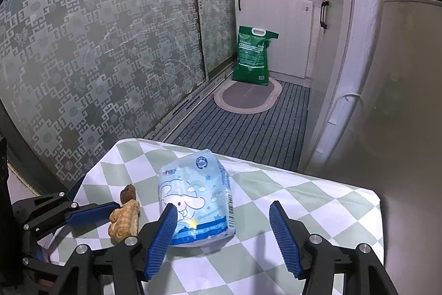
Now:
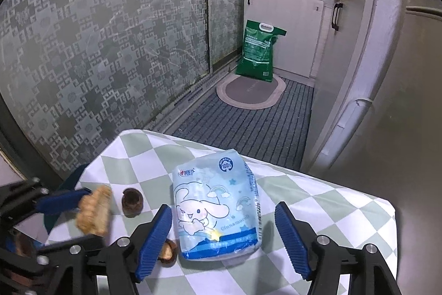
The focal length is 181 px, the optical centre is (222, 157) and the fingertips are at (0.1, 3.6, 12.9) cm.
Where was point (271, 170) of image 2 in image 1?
[247, 167]
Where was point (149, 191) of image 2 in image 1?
[141, 190]
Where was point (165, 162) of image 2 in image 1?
[154, 164]
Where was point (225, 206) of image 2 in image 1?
[202, 199]
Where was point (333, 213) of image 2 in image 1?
[308, 204]
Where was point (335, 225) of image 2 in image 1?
[310, 215]
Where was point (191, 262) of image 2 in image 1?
[172, 248]
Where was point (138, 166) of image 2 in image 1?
[132, 170]
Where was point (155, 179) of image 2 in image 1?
[146, 179]
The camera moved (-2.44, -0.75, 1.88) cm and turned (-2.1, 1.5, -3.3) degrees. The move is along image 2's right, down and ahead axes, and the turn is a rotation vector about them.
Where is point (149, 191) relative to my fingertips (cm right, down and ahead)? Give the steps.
In image 1: (141, 190)
Lens distortion: too large to triangulate
Depth: about 15.1 cm
Right of the camera: about -6.6 cm
Down from the camera: about 3.0 cm
Offset = (right, down, depth) - fingertips = (-6.6, 3.0, 15.1) - (0.1, 3.6, 12.9) = (-6.7, -0.6, 2.2) cm
If I closed now, would that point be between the fingertips? no
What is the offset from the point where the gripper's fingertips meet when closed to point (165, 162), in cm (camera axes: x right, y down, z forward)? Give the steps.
In image 1: (154, 164)
Lens distortion: too large to triangulate
Depth: about 16.2 cm
Right of the camera: about -5.3 cm
Down from the camera: about 0.4 cm
Offset = (right, down, depth) - fingertips = (-5.3, 0.4, 16.2) - (0.1, 3.6, 12.9) = (-5.4, -3.2, 3.3) cm
If I closed now, would that point be between the fingertips? no
